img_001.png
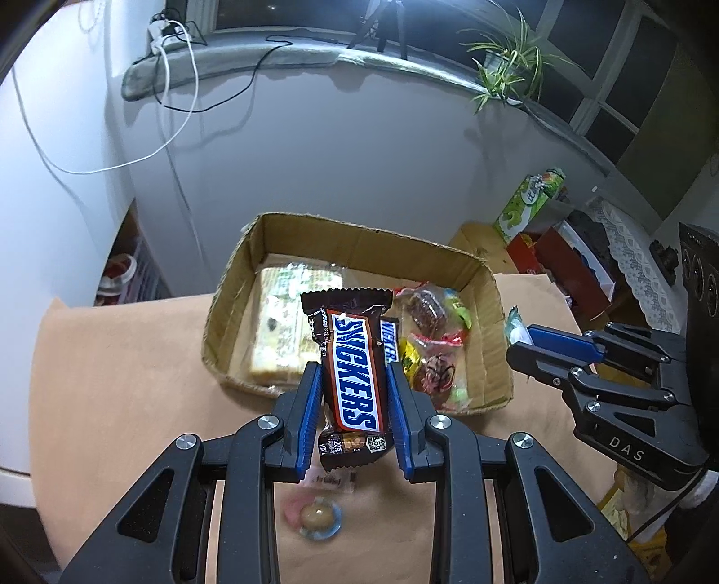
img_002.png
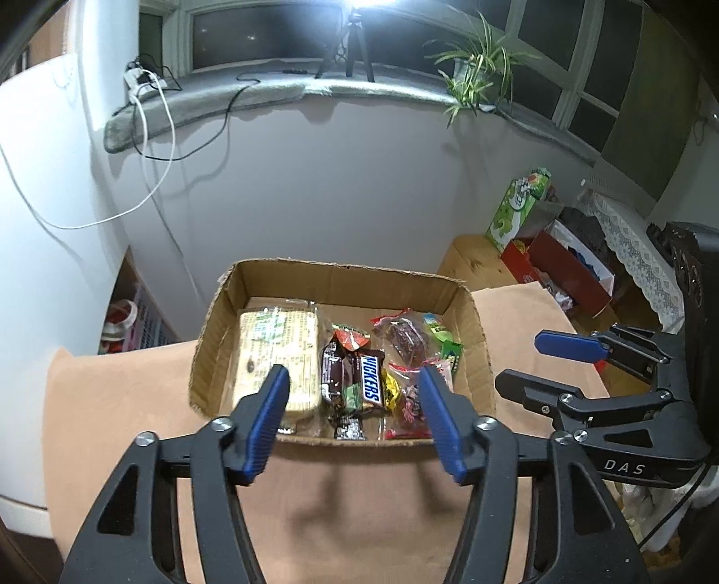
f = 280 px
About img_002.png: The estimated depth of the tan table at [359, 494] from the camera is 20.4 centimeters.
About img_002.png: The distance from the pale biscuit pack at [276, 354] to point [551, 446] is 22.1 centimeters.
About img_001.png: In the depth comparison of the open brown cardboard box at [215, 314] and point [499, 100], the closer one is the open brown cardboard box at [215, 314].
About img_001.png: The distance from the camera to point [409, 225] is 81.4 centimeters.
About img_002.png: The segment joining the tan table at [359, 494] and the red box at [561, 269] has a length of 79.9 centimeters.
